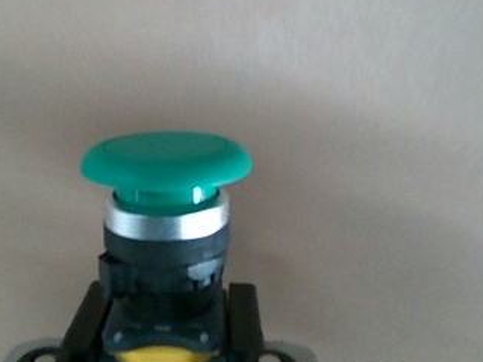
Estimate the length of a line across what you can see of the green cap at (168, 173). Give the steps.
Actual span ≈ 4.1 cm
Edges: (82, 173), (247, 173)
Span in pixels = 247 - 82 = 165 px
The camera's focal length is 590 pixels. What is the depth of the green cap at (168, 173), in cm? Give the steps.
Depth = focal length · actual span / span in pixels = 590 · 4.1 / 165 = 14.7 cm
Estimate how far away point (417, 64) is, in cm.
21.5
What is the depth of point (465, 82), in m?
0.215
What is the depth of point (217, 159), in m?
0.146
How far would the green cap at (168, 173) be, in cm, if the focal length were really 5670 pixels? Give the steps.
Depth = focal length · actual span / span in pixels = 5670 · 4.1 / 165 = 140.9 cm
